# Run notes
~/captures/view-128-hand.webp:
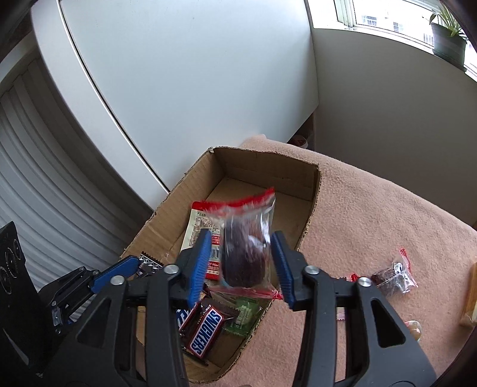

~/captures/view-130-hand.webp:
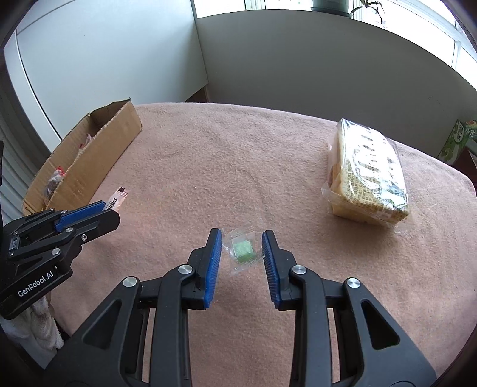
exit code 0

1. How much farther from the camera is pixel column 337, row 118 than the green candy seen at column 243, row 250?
approximately 48.8 cm
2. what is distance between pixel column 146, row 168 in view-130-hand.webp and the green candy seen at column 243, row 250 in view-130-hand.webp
approximately 17.8 cm
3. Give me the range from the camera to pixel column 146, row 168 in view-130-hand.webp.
approximately 22.1 cm
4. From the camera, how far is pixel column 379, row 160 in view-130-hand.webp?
approximately 13.7 cm
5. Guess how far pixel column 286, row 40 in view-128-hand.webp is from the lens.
approximately 34.5 cm
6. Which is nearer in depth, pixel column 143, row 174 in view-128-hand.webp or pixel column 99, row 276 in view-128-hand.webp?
pixel column 99, row 276 in view-128-hand.webp
